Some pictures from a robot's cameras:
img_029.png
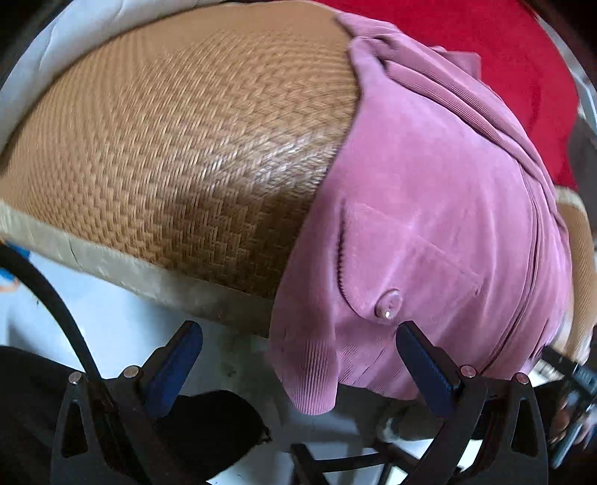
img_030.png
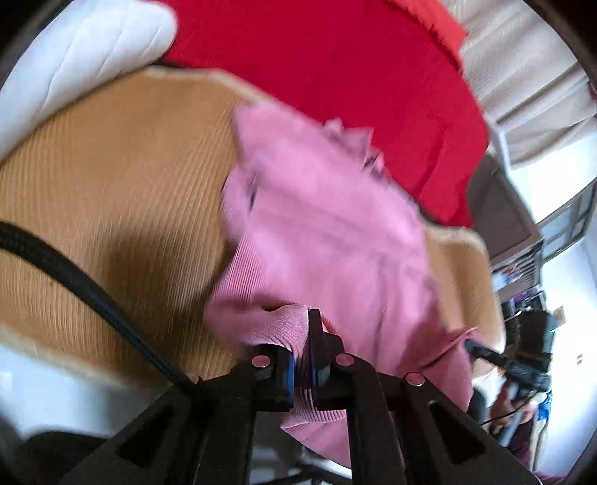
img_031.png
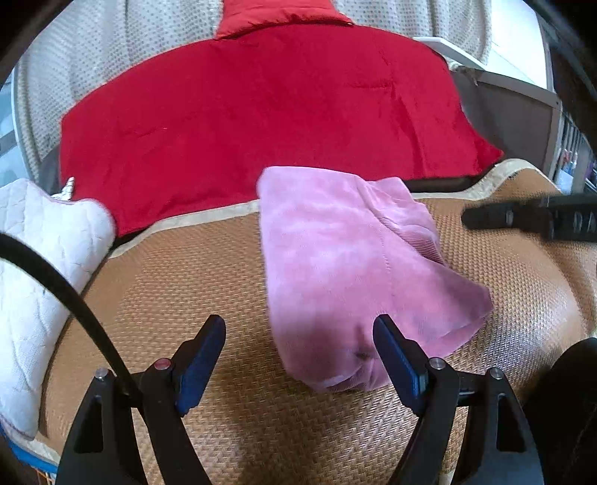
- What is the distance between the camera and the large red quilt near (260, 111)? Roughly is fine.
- 435 millimetres
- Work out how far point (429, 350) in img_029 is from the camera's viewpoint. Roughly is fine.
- 76 millimetres
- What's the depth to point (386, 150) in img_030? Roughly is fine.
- 553 millimetres
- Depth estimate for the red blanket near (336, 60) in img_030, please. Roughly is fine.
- 406 millimetres
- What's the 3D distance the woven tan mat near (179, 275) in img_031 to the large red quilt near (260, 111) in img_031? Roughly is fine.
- 387 millimetres
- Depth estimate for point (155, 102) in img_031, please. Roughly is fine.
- 399 millimetres
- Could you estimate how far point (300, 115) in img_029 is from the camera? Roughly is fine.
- 134 millimetres
